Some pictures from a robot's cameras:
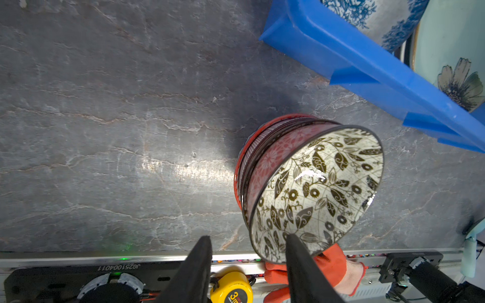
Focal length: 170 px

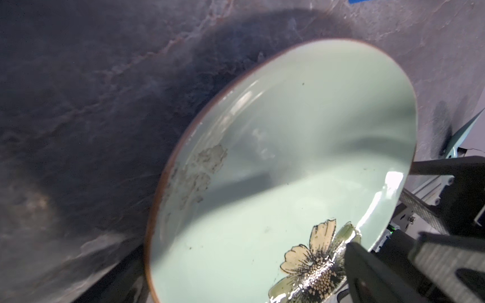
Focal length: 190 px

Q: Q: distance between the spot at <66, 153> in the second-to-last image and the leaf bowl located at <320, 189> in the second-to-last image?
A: about 25.8 centimeters
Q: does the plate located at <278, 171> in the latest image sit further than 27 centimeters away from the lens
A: no
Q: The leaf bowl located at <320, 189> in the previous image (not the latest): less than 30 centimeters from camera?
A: yes
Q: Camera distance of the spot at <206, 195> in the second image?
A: about 9.3 centimeters
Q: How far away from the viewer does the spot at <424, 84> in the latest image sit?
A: about 19.8 centimeters
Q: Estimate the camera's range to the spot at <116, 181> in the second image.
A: about 8.6 centimeters
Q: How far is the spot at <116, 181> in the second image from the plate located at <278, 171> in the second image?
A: about 8.4 centimeters
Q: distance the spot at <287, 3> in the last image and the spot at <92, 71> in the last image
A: about 9.2 centimeters
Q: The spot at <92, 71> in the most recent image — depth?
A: about 6.9 centimeters
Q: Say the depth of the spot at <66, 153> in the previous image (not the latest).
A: about 16.8 centimeters
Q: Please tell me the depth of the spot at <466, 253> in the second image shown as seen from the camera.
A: about 7.8 centimeters
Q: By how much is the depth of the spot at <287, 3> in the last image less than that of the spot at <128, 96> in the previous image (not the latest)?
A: 7.3 centimeters
